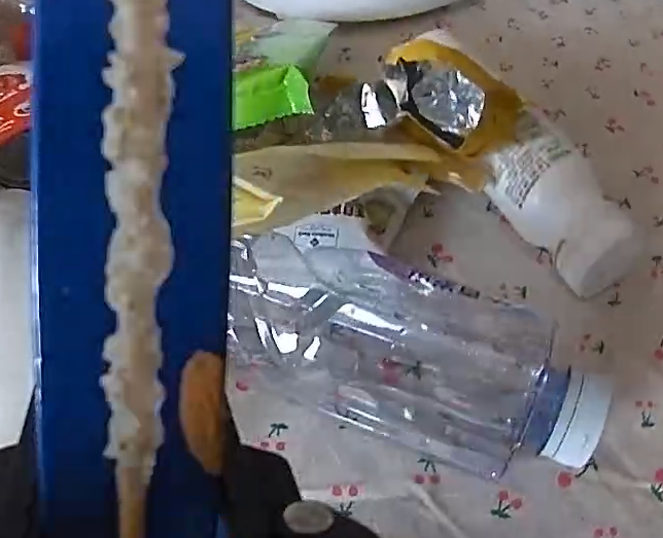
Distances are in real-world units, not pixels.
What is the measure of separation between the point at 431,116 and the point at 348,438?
0.135 m

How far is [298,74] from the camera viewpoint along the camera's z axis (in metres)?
0.238

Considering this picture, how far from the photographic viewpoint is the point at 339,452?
0.782 ft

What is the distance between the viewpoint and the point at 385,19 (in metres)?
0.437

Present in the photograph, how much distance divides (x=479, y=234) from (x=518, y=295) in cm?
4.0

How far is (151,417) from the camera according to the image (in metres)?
0.075

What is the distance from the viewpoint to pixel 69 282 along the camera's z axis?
0.223 ft

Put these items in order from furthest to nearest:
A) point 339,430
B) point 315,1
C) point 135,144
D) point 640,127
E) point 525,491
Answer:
point 315,1 > point 640,127 > point 339,430 > point 525,491 > point 135,144

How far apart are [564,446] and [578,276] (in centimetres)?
8.6

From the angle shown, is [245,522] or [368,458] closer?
[245,522]

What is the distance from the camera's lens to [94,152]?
0.216ft

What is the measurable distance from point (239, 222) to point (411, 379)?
9.5cm

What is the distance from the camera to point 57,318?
0.068 meters

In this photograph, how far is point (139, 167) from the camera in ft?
0.223

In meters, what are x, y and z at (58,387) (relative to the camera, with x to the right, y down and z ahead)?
(-0.032, 0.015, 0.070)

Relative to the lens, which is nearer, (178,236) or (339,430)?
(178,236)

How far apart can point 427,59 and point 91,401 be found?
22.3 centimetres

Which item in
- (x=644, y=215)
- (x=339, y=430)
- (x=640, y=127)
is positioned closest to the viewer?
(x=339, y=430)

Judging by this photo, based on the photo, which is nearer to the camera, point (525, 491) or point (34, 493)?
point (34, 493)

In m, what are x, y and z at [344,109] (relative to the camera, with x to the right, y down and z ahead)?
(0.008, -0.071, 0.283)

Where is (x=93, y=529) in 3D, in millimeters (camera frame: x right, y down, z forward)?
(-30, 36, 76)

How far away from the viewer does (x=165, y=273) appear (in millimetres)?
72

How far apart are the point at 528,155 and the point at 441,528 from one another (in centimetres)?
16.0
